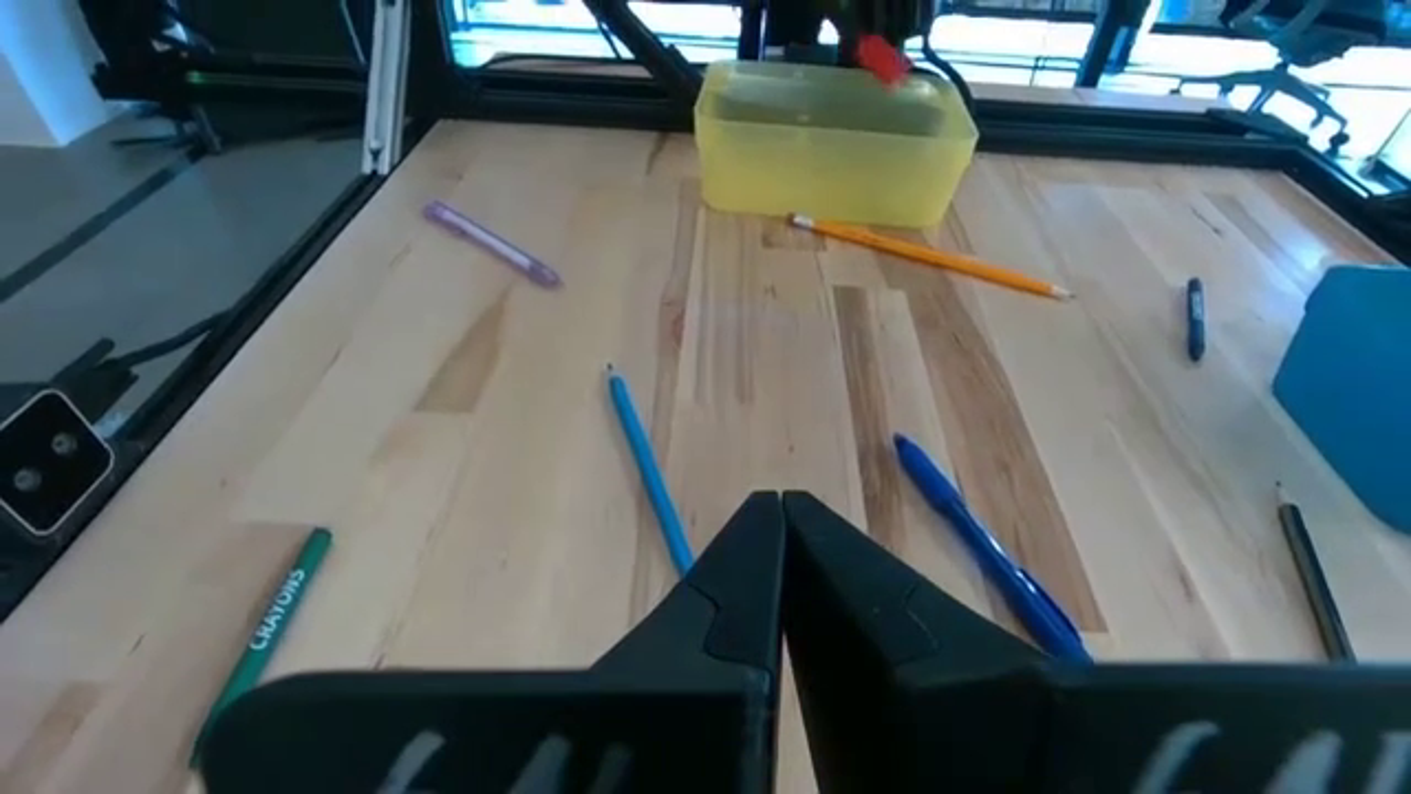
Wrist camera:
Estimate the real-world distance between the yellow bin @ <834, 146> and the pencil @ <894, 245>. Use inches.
2.9 inches
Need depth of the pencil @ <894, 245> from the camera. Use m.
0.465 metres
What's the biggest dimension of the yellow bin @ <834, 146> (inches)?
7.0 inches
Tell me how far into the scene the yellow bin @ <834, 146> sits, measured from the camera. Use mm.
458 millimetres
